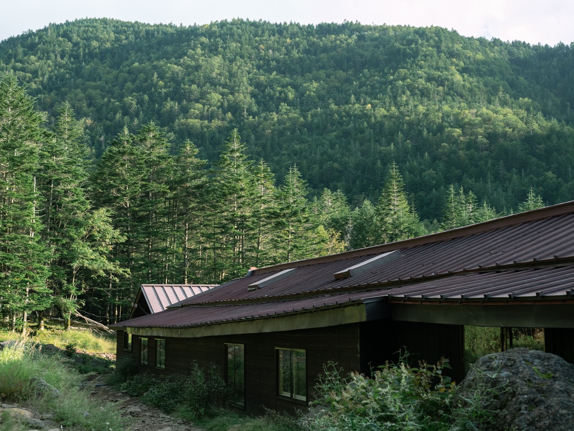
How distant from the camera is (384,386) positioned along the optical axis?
500 centimetres

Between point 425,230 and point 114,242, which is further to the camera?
point 425,230

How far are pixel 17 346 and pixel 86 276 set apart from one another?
26.8 meters

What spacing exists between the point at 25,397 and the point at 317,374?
4.94m

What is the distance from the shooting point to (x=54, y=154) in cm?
3404

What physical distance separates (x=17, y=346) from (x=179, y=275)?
1153 inches

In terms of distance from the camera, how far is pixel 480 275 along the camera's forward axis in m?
8.13

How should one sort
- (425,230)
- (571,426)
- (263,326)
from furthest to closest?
(425,230) > (263,326) > (571,426)

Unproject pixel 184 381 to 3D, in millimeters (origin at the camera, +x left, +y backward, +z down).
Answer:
(2910, -14939, 4706)

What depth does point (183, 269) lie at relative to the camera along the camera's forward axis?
41147mm

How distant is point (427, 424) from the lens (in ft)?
14.8

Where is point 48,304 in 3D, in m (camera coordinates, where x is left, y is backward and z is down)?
(13.25, -29.35, 4.93)

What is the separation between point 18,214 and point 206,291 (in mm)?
13498

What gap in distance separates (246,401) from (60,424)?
16.2ft

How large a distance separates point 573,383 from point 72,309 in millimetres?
31391

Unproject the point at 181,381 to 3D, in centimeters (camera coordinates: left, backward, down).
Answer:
(302, -1507, 476)

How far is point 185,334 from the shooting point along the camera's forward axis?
42.5ft

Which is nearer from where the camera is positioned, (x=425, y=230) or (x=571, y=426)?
(x=571, y=426)

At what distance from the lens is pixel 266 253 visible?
40.2 meters

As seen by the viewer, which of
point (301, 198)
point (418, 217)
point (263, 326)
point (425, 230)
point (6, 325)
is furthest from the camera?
point (418, 217)

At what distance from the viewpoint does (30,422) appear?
24.1ft

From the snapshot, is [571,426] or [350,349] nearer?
[571,426]

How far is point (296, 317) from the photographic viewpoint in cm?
898
